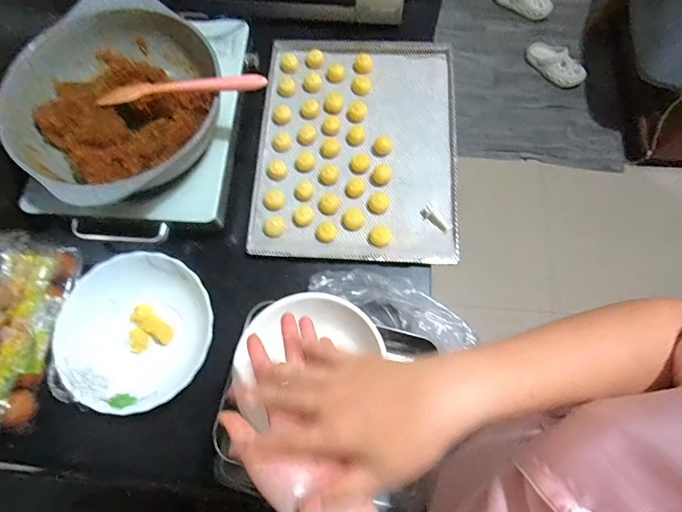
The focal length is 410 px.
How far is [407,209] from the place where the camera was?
2.037ft

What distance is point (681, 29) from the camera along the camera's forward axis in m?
1.143

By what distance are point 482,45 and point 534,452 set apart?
6.118ft

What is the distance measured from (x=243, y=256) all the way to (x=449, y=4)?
178.5 cm

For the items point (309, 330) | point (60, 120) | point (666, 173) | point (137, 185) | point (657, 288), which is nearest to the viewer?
point (309, 330)

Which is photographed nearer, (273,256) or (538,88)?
(273,256)

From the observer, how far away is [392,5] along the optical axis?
685 mm

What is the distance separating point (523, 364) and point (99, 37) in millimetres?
698

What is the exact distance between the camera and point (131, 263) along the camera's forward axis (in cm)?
55.1

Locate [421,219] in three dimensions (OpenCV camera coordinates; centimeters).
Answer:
(12.2, -5.4, 61.2)

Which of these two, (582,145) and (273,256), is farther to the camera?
(582,145)

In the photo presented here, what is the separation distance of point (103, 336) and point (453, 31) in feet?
5.996

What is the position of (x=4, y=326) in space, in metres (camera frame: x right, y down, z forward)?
(-0.422, 0.088, 0.511)

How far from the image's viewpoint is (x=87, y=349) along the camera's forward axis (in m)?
0.535

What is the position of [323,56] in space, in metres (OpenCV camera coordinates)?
(-0.031, -0.347, 0.710)

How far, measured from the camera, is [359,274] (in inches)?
21.74

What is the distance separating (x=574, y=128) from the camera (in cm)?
161.0

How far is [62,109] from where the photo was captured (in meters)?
0.554

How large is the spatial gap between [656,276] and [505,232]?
23.87 inches

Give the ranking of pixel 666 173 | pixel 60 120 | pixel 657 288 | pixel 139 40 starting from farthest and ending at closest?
pixel 657 288
pixel 666 173
pixel 139 40
pixel 60 120

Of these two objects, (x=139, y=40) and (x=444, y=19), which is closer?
(x=139, y=40)

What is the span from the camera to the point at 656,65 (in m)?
1.311

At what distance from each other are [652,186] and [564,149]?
34.2 cm
